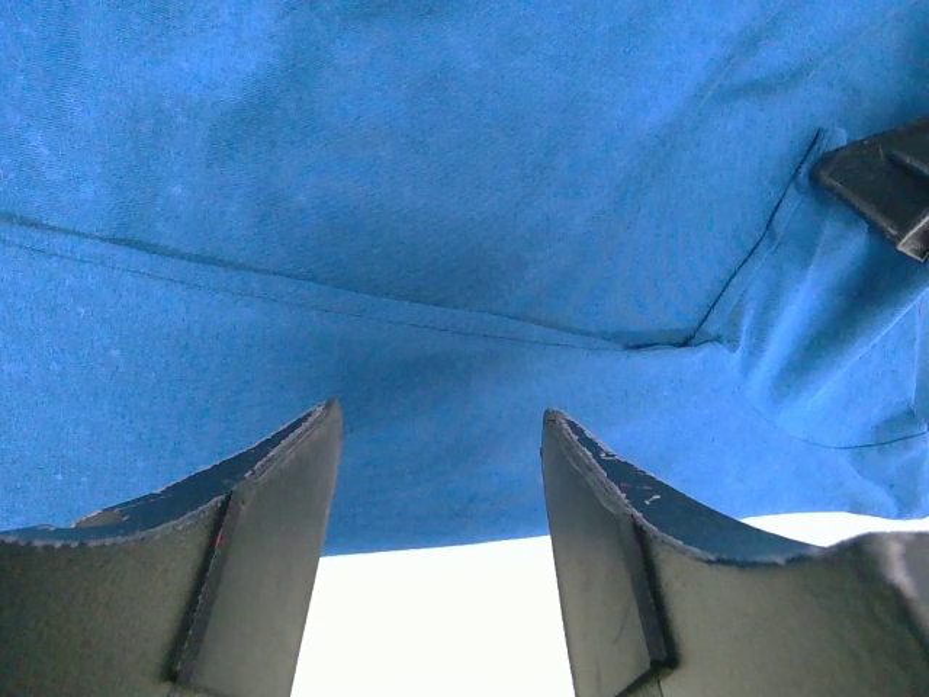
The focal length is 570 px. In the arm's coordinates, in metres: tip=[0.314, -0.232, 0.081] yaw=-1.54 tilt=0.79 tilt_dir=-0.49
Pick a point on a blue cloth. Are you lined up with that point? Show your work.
Blue cloth: at (456, 218)
Spot straight below the gripper: (365, 365)
Error right in the image: about 0.036 m
Error up in the image: about 0.053 m
Image right, in the arm's axes = (cos(yaw), sin(yaw)) = (cos(-1.54), sin(-1.54)) = (0.031, -1.000)
Image up, in the arm's axes = (-sin(yaw), cos(yaw)) = (1.000, 0.031)
Move = error right * image right + error up * image up = 0.036 * (0.031, -1.000) + 0.053 * (1.000, 0.031) = (0.054, -0.034) m
New position = tip + move = (0.314, -0.232) + (0.054, -0.034) = (0.368, -0.266) m
Length of the move = sqrt(0.054^2 + (-0.034)^2) = 0.064 m
Lined up (within 0.02 m)? 0.064 >= 0.02, so no
